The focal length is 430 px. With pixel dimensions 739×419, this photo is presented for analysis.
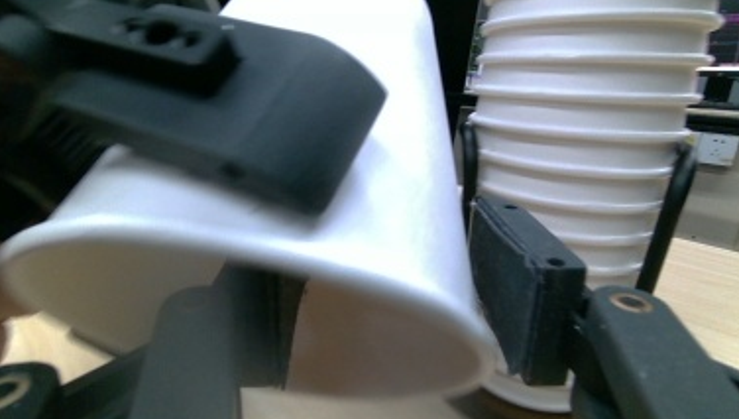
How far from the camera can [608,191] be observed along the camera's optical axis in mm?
164

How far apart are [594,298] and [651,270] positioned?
0.104 meters

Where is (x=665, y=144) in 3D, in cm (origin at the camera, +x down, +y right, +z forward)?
(-2.4, 11.0, 16.3)

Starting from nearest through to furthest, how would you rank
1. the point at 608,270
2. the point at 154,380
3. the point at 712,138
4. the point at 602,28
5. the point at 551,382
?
the point at 154,380 → the point at 551,382 → the point at 602,28 → the point at 608,270 → the point at 712,138

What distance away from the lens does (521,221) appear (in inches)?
4.41

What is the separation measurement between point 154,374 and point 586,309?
0.265ft

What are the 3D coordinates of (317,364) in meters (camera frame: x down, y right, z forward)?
(0.046, -0.016, 0.128)

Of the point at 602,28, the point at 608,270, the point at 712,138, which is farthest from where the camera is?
the point at 712,138

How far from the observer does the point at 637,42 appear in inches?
5.89

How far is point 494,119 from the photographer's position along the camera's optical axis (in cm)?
18.2

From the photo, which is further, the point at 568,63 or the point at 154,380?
the point at 568,63

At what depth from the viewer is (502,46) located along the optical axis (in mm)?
175

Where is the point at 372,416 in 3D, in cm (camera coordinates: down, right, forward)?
(9.5, 0.1, 19.8)

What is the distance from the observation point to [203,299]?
7.8 centimetres

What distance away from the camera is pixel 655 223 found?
0.167 metres

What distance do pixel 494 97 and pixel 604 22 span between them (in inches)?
1.85

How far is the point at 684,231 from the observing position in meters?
1.375

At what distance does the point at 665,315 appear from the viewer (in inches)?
3.21

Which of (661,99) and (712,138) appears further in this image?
(712,138)

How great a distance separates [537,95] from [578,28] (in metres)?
0.025

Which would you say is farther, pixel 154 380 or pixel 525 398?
pixel 525 398

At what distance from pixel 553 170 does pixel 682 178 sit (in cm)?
4.5

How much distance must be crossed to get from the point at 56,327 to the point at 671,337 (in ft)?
0.972
